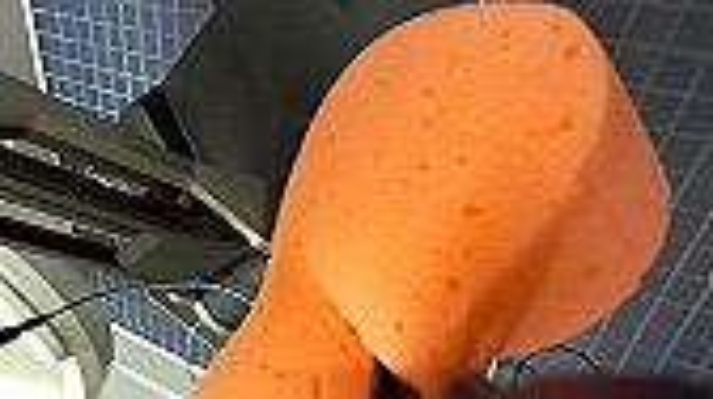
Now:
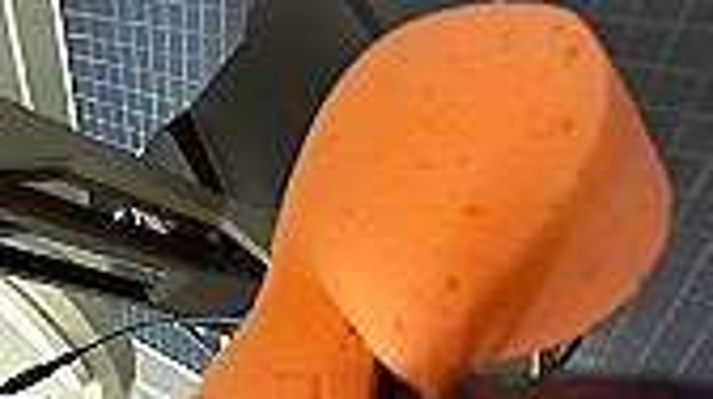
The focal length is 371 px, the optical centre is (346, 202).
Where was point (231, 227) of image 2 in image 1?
[197, 189]
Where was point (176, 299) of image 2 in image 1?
[146, 262]
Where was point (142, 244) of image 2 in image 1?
[109, 206]
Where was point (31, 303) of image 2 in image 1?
out of view
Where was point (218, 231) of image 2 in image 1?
[186, 194]
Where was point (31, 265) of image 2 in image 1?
out of view
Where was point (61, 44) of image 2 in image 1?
out of view
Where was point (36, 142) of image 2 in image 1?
out of view
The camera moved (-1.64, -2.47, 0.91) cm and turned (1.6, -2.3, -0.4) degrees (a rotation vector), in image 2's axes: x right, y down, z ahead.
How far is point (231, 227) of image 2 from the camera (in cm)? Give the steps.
Match in image 1: (197, 189)
Lens distortion: small
With the camera's turn undone = (197, 189) rotated by (-1.6, 2.3, 0.4) degrees = (214, 199)
Parallax in y = 199 − 227 = -28 px
Pixels from centre = 199 − 202 = -3 px
Depth = (focal length × move down − pixels from centre × move ahead) ÷ parallax = (371 × (-2.47) − (-3) × 0.91) ÷ (-28) = (-916.37 − (-2.73)) ÷ (-28) = -913.64 ÷ (-28) = 32.6 cm
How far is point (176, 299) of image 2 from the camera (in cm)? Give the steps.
Match in image 1: (146, 262)
Lens distortion: small
With the camera's turn undone = (146, 262) rotated by (-1.6, 2.3, 0.4) degrees = (163, 270)
Parallax in y = 270 − 299 = -29 px
Pixels from centre = 270 − 202 = 68 px
Depth = (focal length × move down − pixels from centre × move ahead) ÷ parallax = (371 × (-2.47) − 68 × 0.91) ÷ (-29) = (-916.37 − 61.88) ÷ (-29) = -978.25 ÷ (-29) = 33.7 cm
